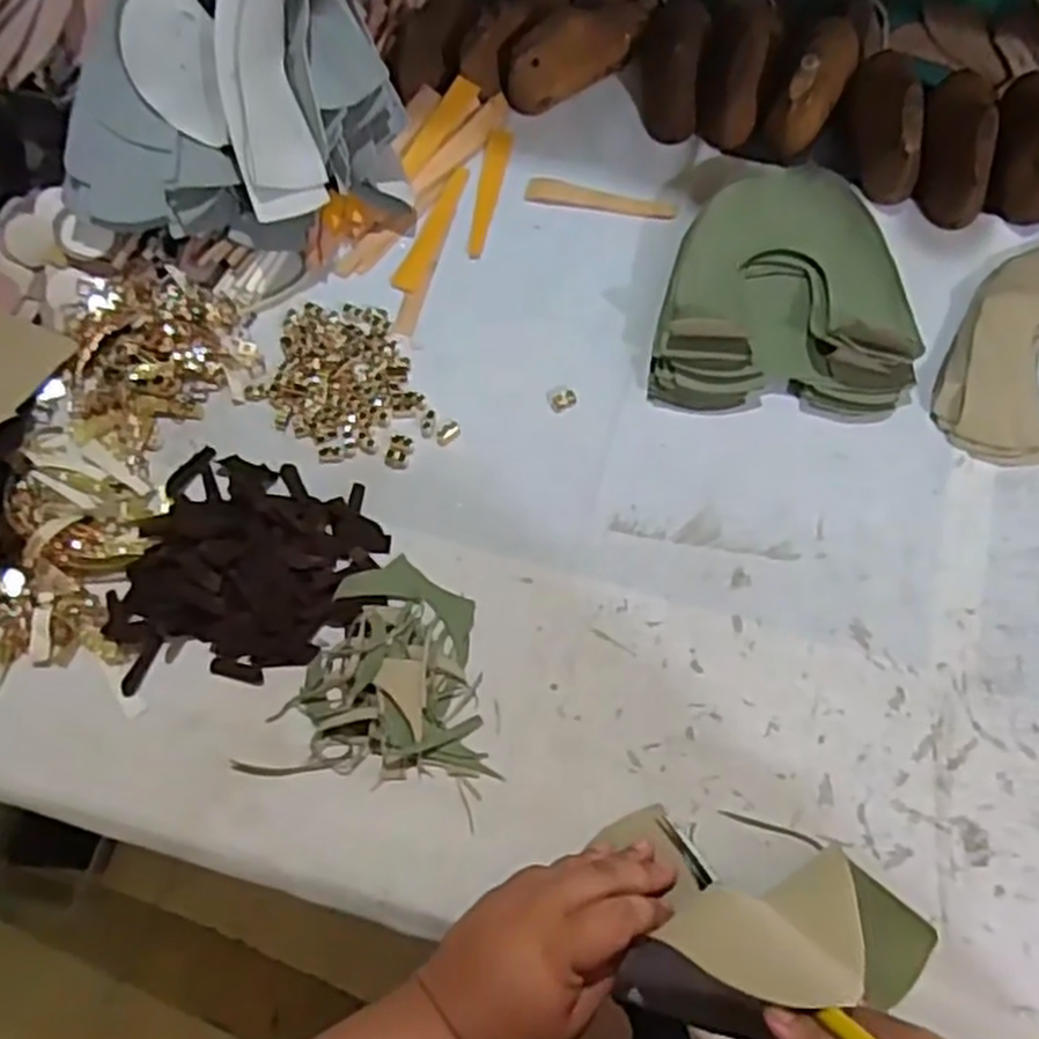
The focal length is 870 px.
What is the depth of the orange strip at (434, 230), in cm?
65.6
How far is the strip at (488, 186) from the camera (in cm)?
66.5
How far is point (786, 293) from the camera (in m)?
0.585
